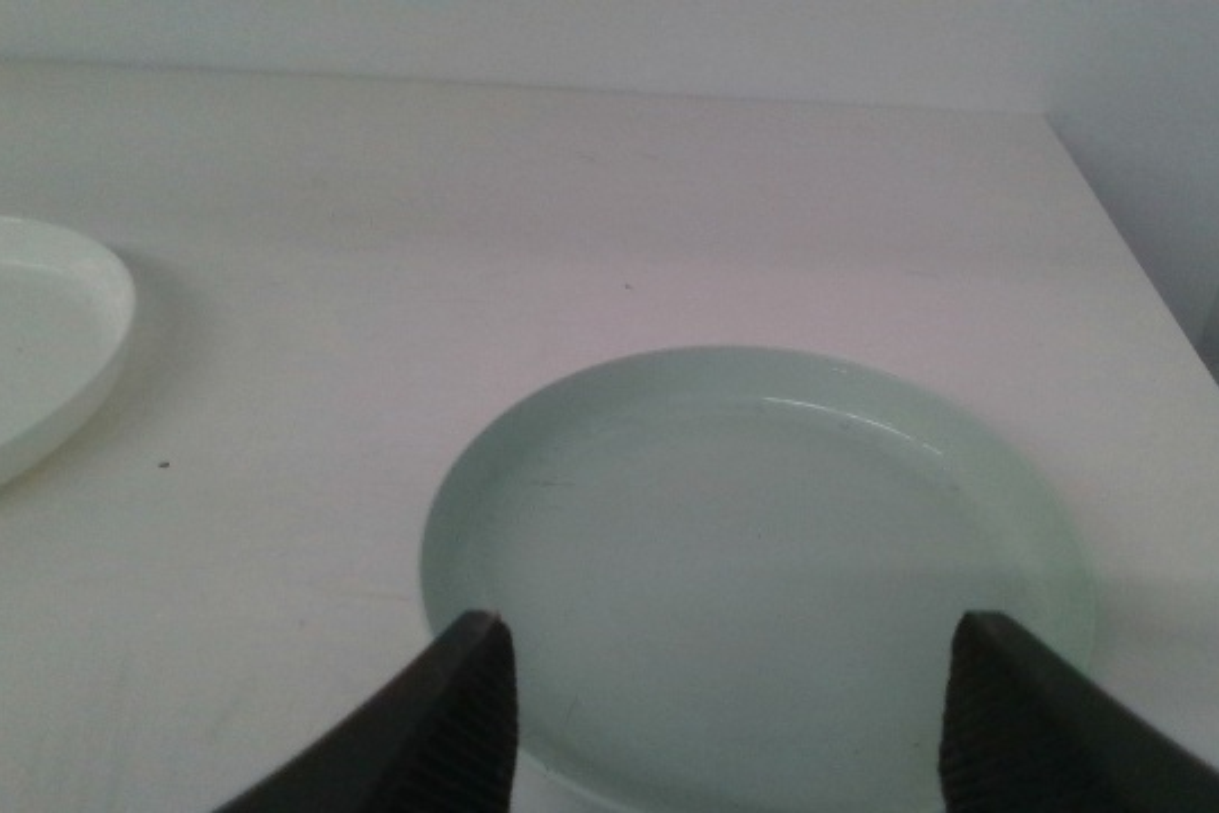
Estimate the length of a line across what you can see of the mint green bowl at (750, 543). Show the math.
Actual size ≈ 18.8 cm
Edge pixels: (421, 580), (1091, 580)
Size in pixels = 1091 − 421 = 670 px
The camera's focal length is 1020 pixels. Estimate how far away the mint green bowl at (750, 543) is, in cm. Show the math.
Distance = focal length × actual size ÷ size in pixels = 1020 × 18.8 ÷ 670 = 28.6 cm
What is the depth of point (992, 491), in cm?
33.3
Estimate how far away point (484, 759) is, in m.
0.104
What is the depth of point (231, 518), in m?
0.315
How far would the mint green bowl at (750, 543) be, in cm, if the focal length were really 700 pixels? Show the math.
Distance = focal length × actual size ÷ size in pixels = 700 × 18.8 ÷ 670 = 19.6 cm
